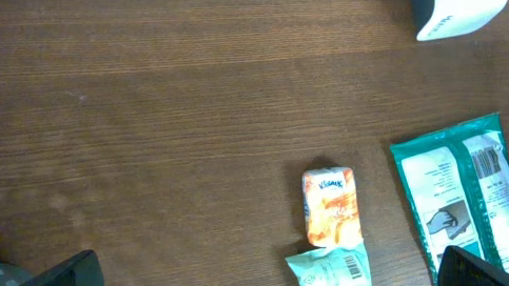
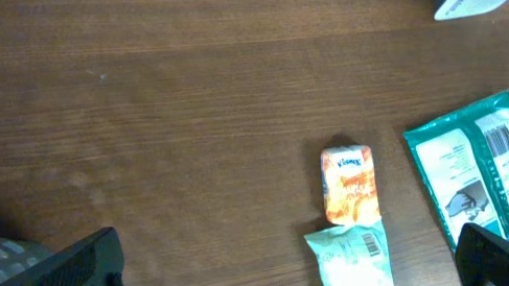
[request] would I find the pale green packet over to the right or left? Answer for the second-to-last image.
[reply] right
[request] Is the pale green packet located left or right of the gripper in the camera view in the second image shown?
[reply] right
